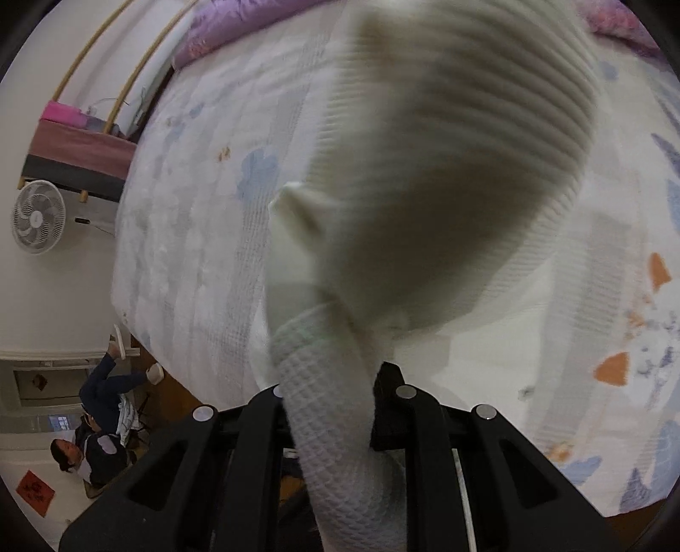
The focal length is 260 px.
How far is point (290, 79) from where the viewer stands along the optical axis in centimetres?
32.0

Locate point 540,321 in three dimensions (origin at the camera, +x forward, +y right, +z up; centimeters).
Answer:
(16.9, 16.6, -3.7)

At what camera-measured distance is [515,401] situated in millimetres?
175

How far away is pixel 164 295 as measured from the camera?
40.5cm

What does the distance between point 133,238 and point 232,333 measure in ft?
1.472

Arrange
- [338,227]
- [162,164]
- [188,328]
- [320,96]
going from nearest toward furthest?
[338,227], [320,96], [188,328], [162,164]

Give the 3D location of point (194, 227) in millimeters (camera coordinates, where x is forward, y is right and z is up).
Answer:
(374, -241, 81)

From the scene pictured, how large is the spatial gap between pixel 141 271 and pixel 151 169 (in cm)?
26.3

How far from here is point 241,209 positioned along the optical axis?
0.326 meters

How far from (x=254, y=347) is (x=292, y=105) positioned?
0.326 m

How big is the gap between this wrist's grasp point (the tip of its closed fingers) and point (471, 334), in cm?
12.9

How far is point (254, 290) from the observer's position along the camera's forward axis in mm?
305

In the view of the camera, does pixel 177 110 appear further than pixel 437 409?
Yes

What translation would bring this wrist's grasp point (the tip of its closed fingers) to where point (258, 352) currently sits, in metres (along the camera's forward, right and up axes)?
(0.152, -0.096, -0.050)

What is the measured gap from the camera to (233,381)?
313 millimetres

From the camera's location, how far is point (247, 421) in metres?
0.064

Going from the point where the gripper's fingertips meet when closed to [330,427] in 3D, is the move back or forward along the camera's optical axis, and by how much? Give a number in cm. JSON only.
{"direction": "back", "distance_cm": 6.6}

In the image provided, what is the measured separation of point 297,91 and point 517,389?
450 millimetres

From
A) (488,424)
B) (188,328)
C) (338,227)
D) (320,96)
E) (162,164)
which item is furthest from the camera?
(162,164)

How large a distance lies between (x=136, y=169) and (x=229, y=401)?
706mm

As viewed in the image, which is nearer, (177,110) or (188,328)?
(188,328)

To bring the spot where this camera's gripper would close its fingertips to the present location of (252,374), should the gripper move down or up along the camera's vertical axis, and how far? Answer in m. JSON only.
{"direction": "down", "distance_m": 0.084}

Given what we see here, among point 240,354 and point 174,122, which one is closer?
point 240,354

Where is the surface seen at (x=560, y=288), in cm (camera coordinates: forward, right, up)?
(16.2, 18.5, -0.9)

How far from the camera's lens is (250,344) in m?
0.295

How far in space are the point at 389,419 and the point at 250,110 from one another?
44.9 cm

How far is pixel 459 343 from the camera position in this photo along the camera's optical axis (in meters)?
0.201
